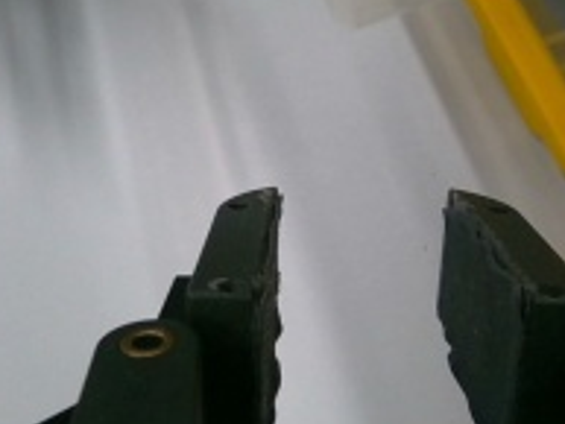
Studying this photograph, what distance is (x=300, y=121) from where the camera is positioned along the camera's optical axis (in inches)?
12.03

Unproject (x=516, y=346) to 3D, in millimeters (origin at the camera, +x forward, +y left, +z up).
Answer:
(73, -27, -16)

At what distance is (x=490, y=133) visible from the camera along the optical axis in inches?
11.36

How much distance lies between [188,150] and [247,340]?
0.793 ft

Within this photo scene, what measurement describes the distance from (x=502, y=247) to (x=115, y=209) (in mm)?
243

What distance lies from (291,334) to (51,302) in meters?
0.109

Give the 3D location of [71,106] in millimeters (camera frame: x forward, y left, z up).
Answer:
(328, 108, 54)

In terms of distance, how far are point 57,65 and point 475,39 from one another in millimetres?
218

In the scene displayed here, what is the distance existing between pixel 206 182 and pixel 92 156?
61 mm

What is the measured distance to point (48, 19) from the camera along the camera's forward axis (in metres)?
0.354

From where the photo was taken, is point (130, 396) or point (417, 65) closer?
point (130, 396)

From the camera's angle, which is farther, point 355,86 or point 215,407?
point 355,86

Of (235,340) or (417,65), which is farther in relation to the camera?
(417,65)

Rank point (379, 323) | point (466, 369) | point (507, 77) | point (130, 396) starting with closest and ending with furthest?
point (130, 396) < point (466, 369) < point (379, 323) < point (507, 77)

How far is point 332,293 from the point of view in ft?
0.884

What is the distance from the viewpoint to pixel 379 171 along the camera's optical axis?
0.289 m

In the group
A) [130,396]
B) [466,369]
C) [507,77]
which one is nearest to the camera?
[130,396]

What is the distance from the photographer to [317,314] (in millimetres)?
267

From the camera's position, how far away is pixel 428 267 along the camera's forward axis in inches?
10.56

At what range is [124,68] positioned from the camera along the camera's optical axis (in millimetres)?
333

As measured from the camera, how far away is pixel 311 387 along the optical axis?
25.6cm

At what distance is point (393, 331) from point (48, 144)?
19.2 cm

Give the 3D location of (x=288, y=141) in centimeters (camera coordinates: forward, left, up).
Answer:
(30.2, -0.3, 3.3)
